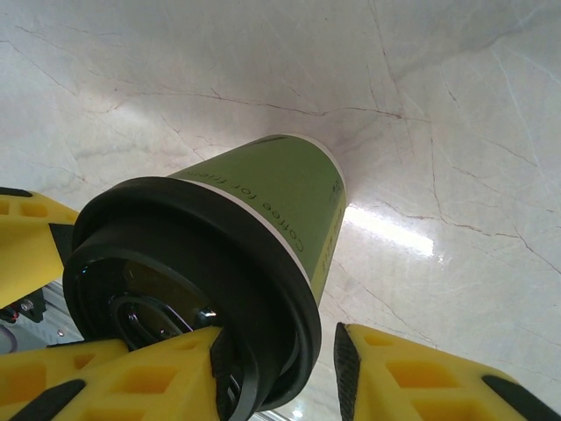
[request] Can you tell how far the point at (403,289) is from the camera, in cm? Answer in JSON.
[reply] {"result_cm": 20.3}
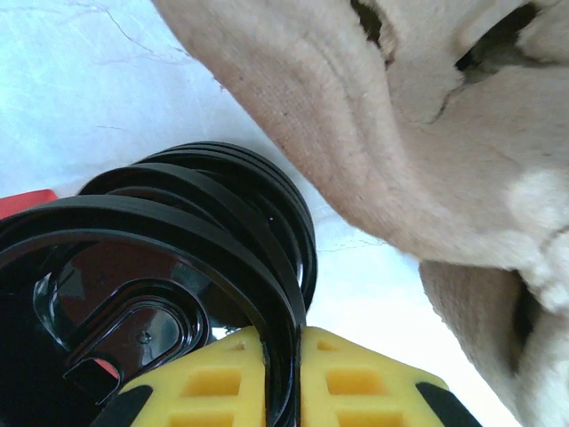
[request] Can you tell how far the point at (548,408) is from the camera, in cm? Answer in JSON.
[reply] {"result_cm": 7.0}
